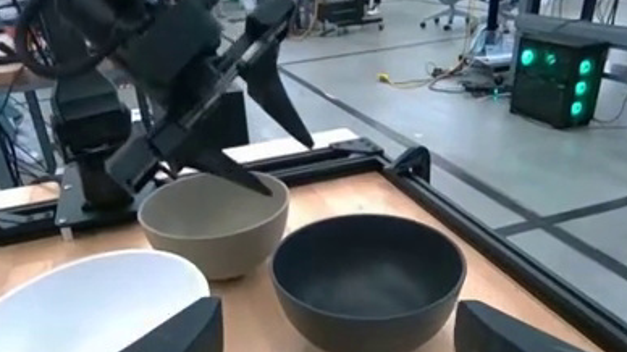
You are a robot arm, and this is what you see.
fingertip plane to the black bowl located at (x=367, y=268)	0.35 metres
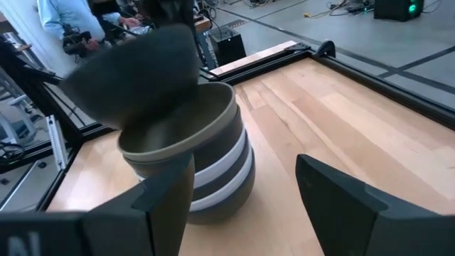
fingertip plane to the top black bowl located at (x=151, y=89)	0.11 metres
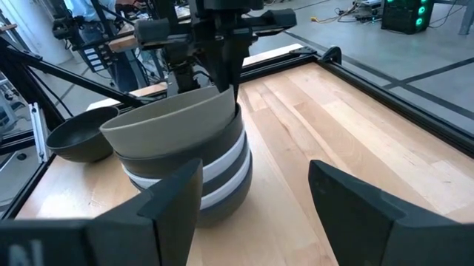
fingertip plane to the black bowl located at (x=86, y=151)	0.30 metres
